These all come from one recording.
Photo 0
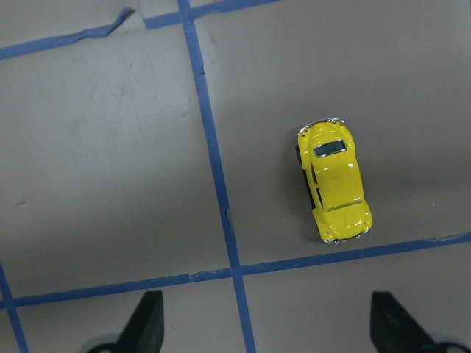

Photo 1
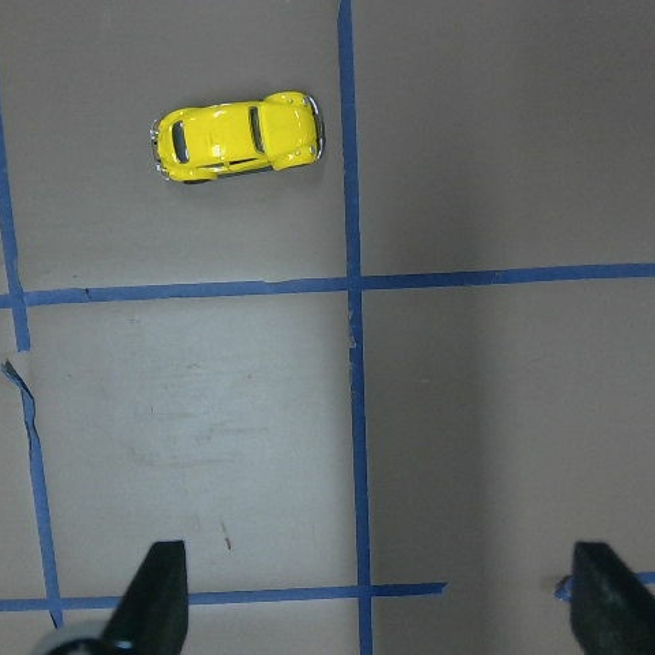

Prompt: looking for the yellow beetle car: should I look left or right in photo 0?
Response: right

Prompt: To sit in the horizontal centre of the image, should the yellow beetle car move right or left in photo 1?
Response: right

